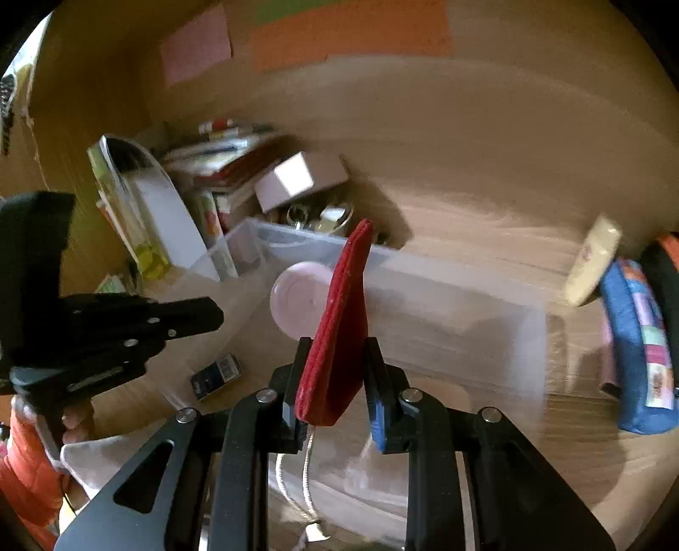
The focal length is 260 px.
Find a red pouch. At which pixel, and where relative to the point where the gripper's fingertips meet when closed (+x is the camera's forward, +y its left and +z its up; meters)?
(339,321), offset (-0.050, 0.000, 0.024)

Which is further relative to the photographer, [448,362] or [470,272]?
[448,362]

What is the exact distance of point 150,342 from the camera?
11.2 centimetres

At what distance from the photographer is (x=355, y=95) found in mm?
209

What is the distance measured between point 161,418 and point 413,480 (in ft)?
0.76

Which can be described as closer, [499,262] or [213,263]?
[213,263]

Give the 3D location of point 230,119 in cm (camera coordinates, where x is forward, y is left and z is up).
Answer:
(27.6, 13.7, 21.3)

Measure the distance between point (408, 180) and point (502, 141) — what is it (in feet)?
0.36

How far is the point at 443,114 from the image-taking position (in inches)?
7.42

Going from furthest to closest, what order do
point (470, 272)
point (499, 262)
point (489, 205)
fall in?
point (499, 262) → point (489, 205) → point (470, 272)

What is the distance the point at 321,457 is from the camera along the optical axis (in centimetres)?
15.1

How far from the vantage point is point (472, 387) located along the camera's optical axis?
0.558 feet

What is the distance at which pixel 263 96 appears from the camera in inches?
9.43

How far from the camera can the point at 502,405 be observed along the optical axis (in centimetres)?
15.3

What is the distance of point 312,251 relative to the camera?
0.711 ft

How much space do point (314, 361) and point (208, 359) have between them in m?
0.19

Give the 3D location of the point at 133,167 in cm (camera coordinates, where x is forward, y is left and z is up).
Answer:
(22.7, 24.7, 14.0)

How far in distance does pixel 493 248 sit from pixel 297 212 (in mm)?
219
